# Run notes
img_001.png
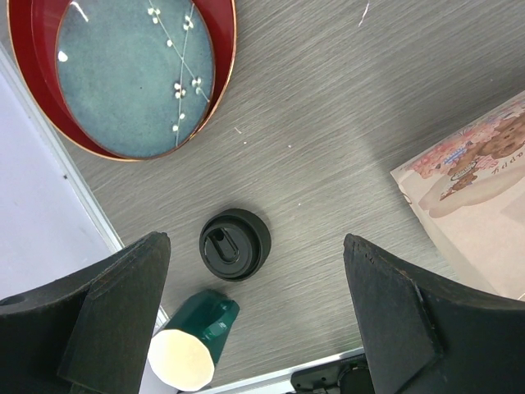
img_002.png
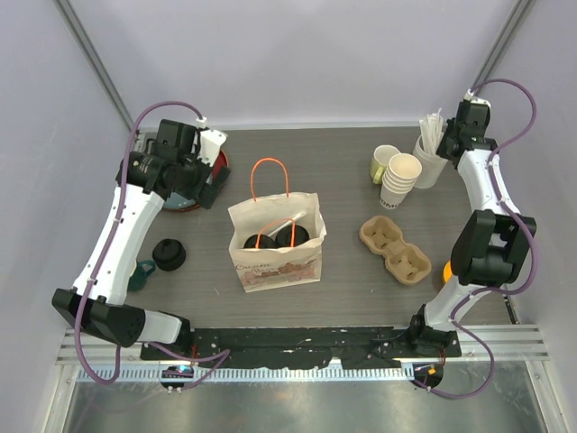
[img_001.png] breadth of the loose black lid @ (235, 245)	3.6 in
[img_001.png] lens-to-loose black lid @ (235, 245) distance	15.5 in
